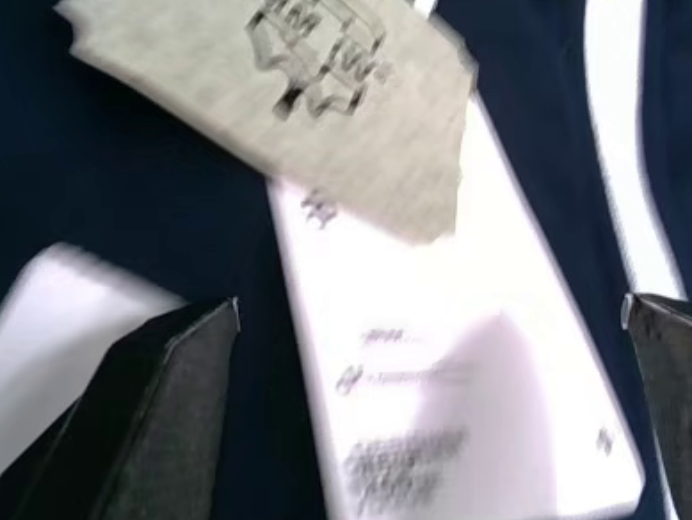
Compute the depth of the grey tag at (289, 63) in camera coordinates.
11.6 cm
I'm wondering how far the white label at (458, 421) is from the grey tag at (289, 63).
6.3 cm
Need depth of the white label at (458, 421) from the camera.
10.4 cm
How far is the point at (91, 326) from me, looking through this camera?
9.0 cm
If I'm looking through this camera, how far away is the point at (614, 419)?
11.9 cm
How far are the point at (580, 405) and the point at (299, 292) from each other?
5.2 cm
